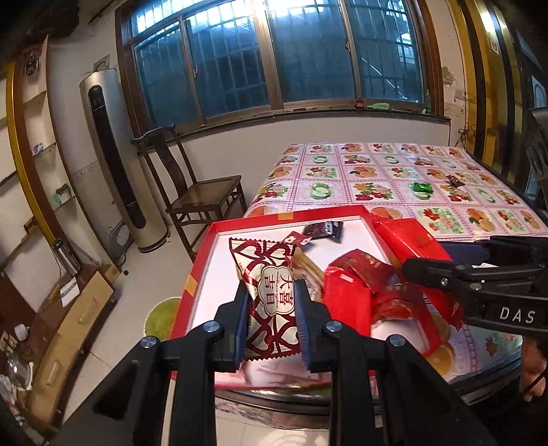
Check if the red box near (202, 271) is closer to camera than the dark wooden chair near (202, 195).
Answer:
yes
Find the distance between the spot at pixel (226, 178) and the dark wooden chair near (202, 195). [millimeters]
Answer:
approximately 258 mm
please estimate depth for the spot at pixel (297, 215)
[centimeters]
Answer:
approximately 34.8 cm
